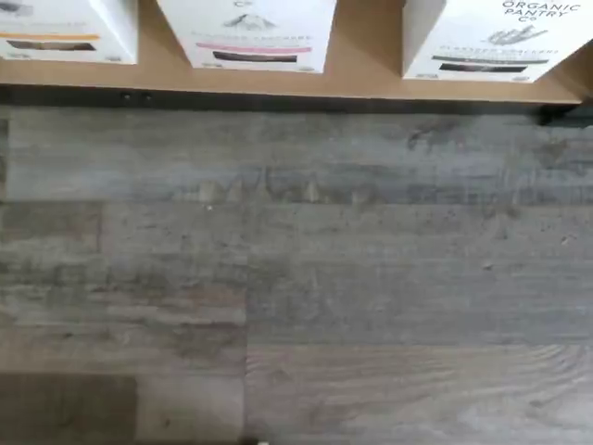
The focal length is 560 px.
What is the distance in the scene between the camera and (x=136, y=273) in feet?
1.87

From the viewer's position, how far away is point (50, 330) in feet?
1.85

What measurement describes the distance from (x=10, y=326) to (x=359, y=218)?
1.210 ft

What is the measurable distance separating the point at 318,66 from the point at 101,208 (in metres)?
0.26

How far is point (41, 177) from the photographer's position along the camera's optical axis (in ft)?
1.88

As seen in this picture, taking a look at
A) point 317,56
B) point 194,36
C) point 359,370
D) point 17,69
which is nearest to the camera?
point 194,36

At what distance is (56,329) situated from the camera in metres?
0.56

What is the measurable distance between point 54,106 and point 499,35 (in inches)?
17.03

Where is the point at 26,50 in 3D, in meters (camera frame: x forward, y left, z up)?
(0.480, 0.238, 0.155)

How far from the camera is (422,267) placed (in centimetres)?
57.6

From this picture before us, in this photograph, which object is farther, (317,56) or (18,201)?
(18,201)

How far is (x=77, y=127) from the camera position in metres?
0.58

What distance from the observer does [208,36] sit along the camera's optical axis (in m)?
0.43

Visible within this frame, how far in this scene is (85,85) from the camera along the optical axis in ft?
1.68

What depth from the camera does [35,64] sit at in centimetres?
50.4

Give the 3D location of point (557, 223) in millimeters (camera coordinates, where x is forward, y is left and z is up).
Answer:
(583, -262, 9)

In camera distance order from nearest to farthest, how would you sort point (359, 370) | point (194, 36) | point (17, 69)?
point (194, 36)
point (17, 69)
point (359, 370)

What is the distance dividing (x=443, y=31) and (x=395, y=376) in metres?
0.34

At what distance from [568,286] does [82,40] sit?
0.51m

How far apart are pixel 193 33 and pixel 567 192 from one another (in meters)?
0.41

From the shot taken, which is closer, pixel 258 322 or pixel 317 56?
pixel 317 56

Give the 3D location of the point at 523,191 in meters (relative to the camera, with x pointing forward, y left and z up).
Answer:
(0.585, -0.228, 0.043)
